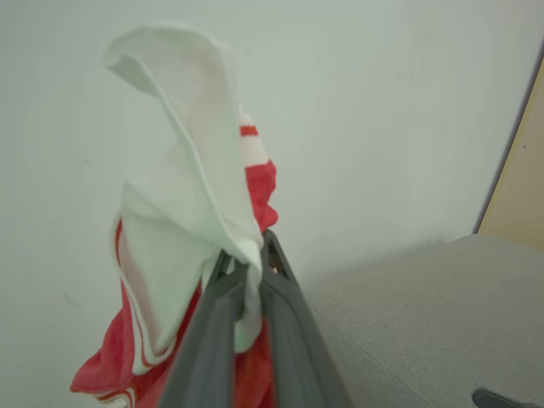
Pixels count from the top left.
From the camera's viewpoint, the closer of the spot at pixel 97,74 and the spot at pixel 300,141 is the spot at pixel 97,74.
The picture puts the sofa at 447,305 at a depth of 62 cm.
When the spot at pixel 306,209 and the spot at pixel 88,318 are compared by camera distance, the farther is the spot at pixel 306,209.
The distance from the sofa at 447,305 to the spot at pixel 306,209 is 38 cm.
The segment joining the spot at pixel 300,141 and the spot at pixel 97,74 has a length of 42 cm.
The estimated depth of the spot at pixel 529,319 from the camera is 60 cm.
In this image, the depth of the spot at pixel 290,111 is roughly 61 cm.
